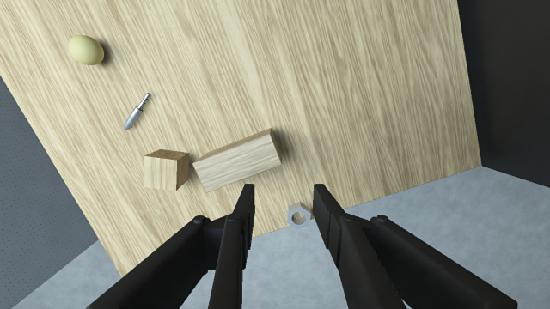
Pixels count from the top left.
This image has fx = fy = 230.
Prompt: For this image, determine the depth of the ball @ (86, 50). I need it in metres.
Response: 0.317

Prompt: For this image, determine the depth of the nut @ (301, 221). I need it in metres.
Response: 0.406

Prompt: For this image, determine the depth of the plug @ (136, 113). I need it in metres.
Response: 0.361

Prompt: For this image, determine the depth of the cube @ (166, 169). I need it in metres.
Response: 0.343

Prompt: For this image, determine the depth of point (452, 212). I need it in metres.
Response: 1.155

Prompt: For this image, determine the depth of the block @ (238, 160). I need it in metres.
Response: 0.319

